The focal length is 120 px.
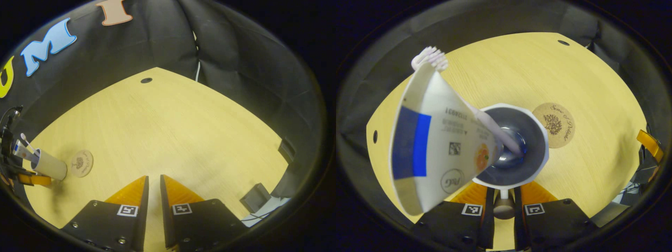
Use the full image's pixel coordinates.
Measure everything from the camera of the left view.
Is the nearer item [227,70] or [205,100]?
[205,100]

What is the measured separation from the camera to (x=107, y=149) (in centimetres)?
26.2

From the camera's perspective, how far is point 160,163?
224 mm

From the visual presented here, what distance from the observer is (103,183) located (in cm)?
19.7

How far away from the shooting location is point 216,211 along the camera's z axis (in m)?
0.057

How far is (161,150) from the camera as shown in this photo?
24.6 cm

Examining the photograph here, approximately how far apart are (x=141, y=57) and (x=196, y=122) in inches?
21.14

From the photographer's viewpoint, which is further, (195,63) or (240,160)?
(195,63)

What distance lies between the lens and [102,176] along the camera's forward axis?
20.9 cm

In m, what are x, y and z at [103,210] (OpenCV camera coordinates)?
(-0.044, 0.070, 0.053)

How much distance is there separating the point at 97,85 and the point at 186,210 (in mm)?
677

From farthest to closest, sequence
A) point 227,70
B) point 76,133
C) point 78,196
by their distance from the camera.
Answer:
point 227,70
point 76,133
point 78,196

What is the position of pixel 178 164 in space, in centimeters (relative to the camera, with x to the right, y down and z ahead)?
(2.3, 8.7, 21.7)

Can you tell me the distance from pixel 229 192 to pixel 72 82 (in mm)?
755

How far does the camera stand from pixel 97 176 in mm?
211

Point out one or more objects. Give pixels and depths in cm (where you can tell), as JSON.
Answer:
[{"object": "cup", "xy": [50, 166]}, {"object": "coaster", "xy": [81, 163], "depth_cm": 22.7}]

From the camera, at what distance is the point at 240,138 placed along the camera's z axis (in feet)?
0.782

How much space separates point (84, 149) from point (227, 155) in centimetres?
38.1
